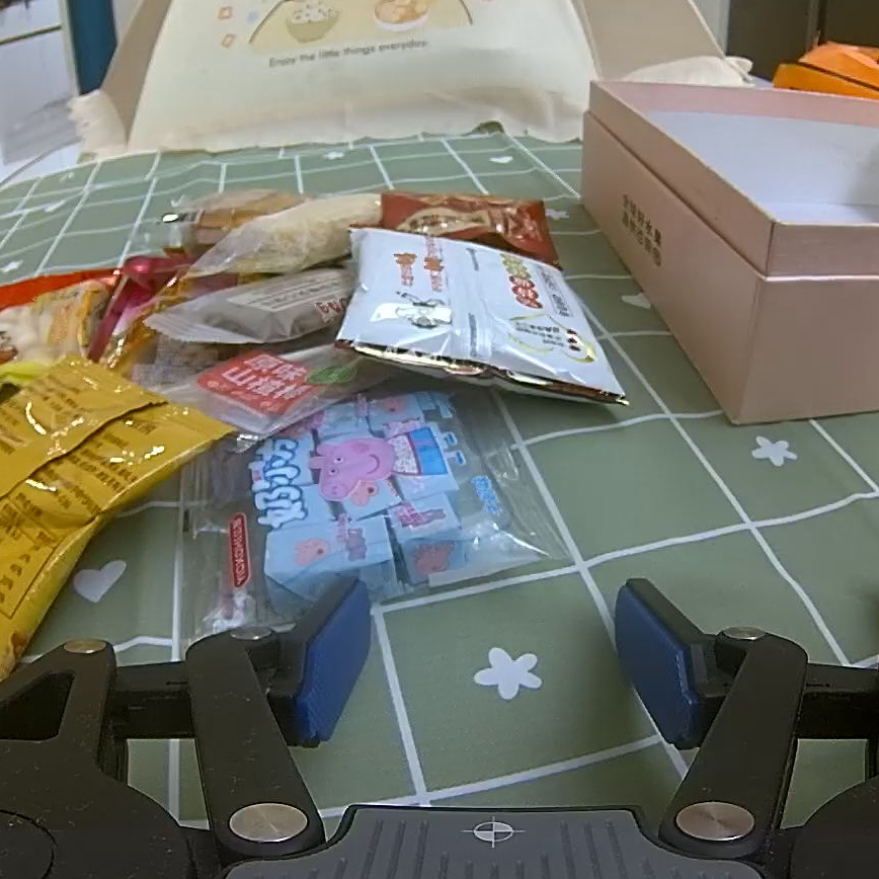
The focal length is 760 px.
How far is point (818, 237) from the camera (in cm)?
19.0
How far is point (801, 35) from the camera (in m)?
1.535
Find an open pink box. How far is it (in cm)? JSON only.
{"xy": [853, 319], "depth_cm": 20.3}
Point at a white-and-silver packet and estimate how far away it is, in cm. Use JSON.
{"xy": [477, 309], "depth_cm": 22.3}
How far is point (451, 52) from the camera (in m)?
0.476
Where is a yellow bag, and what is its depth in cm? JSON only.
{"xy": [21, 501], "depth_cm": 15.0}
